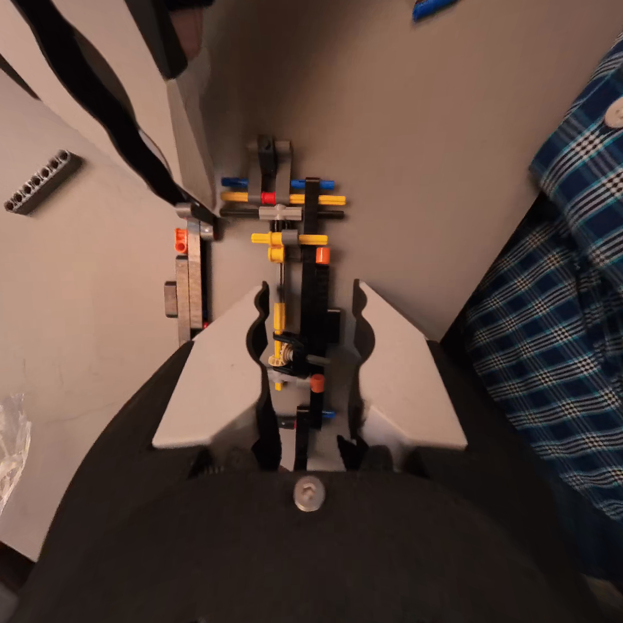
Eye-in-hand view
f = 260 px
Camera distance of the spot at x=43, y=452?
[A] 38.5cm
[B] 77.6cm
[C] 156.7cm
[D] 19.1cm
[D]
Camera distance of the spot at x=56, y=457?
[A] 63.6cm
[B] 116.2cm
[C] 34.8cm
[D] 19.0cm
[D]
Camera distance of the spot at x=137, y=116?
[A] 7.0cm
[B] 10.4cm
[B]
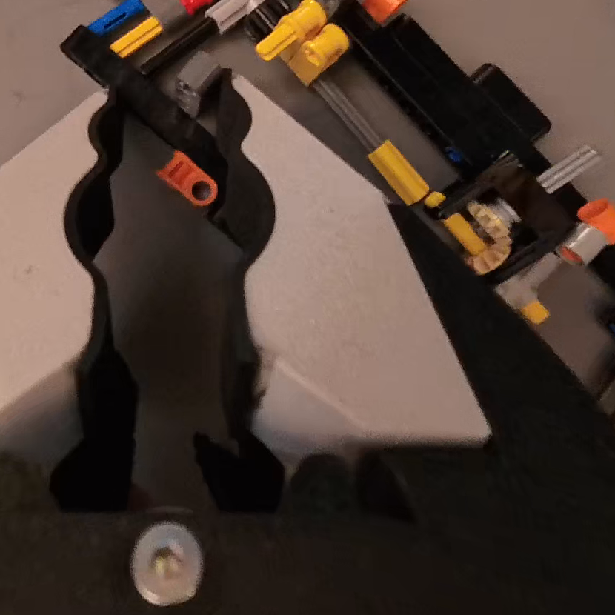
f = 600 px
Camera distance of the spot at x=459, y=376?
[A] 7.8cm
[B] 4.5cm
[A]
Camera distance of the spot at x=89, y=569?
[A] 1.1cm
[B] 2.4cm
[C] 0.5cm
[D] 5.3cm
[D]
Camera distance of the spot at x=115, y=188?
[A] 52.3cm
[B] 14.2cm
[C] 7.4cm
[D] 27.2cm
[B]
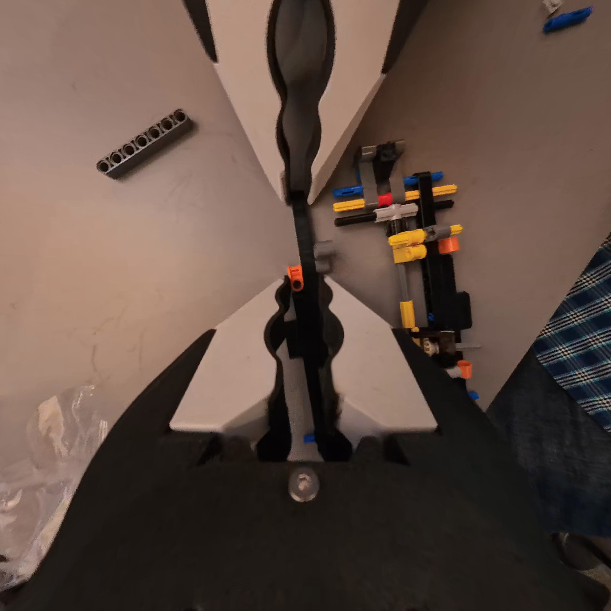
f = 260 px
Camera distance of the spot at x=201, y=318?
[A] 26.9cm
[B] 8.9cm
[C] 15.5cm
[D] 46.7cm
[C]
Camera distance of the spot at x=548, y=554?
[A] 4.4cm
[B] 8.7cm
[A]
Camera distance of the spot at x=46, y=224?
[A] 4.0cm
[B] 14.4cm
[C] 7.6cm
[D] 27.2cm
[B]
